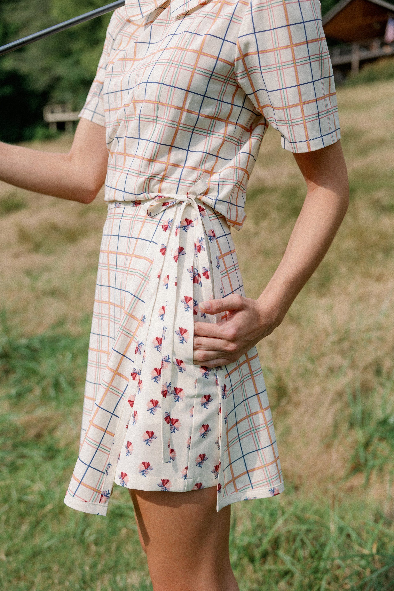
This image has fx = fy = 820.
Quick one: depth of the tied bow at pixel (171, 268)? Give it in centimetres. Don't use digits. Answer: one hundred forty-five centimetres
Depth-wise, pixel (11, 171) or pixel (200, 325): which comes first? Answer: pixel (200, 325)
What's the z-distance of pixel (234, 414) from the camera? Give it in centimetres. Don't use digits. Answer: one hundred fifty-one centimetres
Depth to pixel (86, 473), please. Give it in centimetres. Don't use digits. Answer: one hundred fifty-one centimetres
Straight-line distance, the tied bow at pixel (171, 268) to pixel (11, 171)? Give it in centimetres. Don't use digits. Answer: fifty-two centimetres
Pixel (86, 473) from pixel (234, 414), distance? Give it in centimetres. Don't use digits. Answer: twenty-nine centimetres
